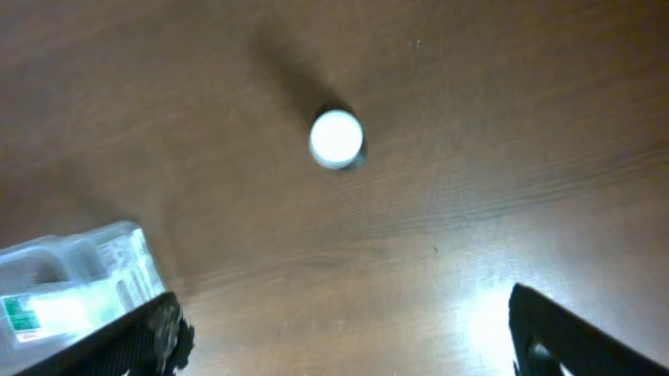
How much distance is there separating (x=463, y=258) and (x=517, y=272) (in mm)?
51

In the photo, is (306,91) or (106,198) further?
(106,198)

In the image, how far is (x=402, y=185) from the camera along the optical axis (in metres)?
0.306

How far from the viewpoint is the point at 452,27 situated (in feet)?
0.932

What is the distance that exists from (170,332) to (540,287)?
0.328 meters

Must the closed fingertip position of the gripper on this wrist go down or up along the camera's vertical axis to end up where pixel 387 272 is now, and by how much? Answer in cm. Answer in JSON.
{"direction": "down", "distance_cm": 4.6}

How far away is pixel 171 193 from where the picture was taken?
0.323m

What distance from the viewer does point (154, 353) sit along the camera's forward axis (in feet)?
0.271

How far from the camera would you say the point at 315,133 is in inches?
7.77

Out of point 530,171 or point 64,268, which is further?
point 64,268

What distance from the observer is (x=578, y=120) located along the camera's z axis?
0.287 meters

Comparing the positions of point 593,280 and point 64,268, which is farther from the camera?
point 64,268

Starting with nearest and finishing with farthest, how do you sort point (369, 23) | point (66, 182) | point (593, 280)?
point (369, 23), point (593, 280), point (66, 182)

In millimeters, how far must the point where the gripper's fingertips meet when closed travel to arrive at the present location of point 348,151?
116

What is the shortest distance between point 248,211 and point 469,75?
23.1cm

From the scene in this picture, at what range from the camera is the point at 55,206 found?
334mm

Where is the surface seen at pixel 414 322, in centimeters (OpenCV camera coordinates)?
(8.0, 13.1, 32.6)

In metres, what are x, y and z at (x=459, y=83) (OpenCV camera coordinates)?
(0.110, -0.089, 0.289)

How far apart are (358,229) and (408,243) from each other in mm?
48

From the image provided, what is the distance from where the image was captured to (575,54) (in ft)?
0.916

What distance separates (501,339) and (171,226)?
1.099 ft

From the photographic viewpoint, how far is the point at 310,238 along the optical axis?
12.58 inches

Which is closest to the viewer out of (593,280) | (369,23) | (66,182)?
(369,23)

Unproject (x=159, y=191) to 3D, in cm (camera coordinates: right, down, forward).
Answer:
(-16.5, 0.5, 32.3)

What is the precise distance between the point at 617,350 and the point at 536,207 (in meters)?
0.271

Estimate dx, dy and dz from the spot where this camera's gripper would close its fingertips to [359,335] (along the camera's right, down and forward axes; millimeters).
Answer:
(27, 112, 237)

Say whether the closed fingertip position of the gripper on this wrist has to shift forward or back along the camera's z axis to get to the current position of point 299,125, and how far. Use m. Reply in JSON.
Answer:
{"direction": "forward", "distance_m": 0.210}
